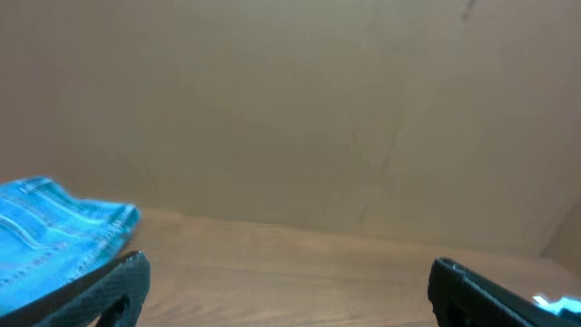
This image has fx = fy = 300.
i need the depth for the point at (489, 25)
Approximately 23.9 in
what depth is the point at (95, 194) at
Approximately 24.3 in
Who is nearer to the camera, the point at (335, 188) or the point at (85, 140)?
The point at (85, 140)
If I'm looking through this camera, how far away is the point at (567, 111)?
Approximately 28.3 in
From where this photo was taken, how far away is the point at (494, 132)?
Approximately 28.0 in
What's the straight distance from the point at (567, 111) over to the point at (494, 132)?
Approximately 7.7 in
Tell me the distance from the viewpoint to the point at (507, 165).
Approximately 29.8 in
